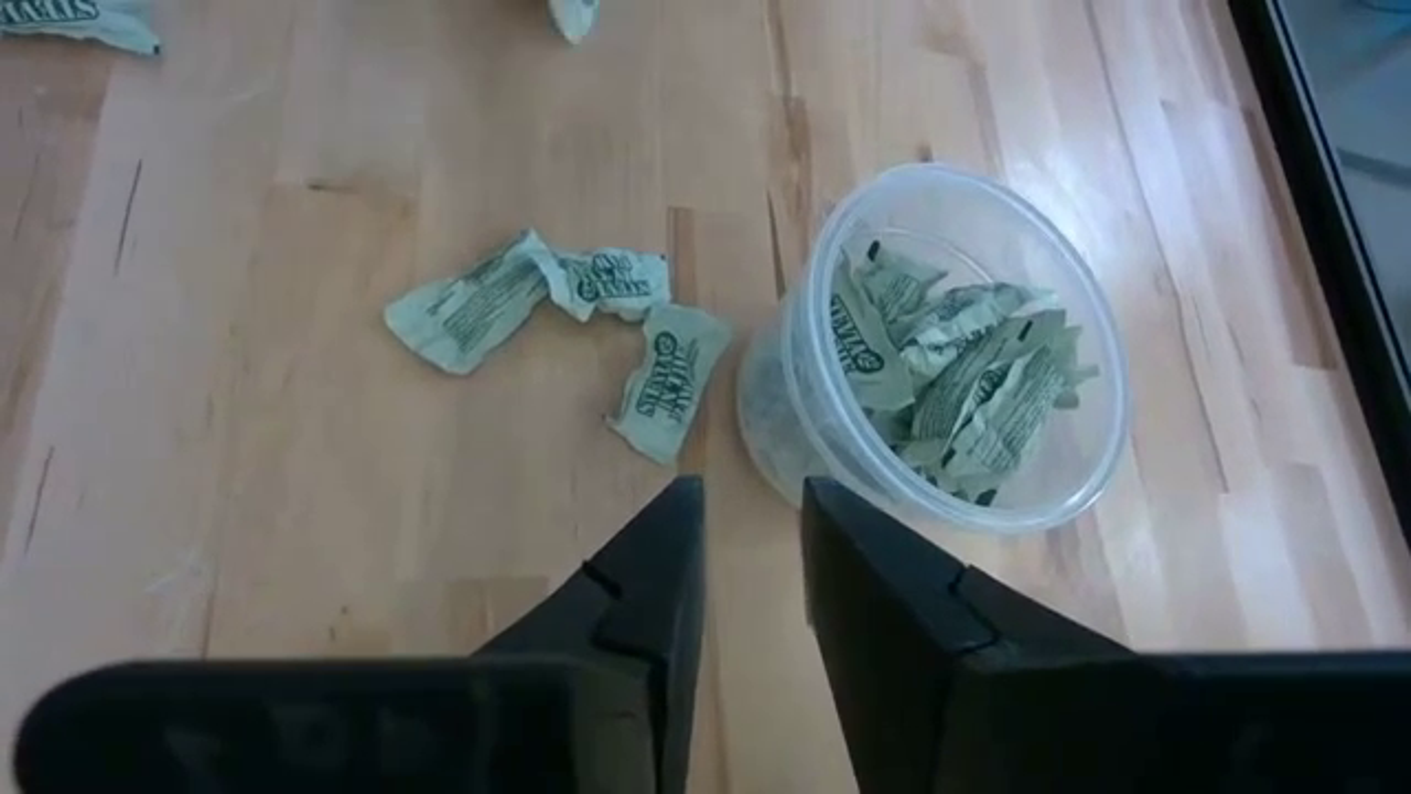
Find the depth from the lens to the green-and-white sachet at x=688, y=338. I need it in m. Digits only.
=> 0.249
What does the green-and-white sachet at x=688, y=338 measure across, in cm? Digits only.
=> 2.3
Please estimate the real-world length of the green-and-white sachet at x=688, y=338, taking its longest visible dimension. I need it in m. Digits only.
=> 0.052
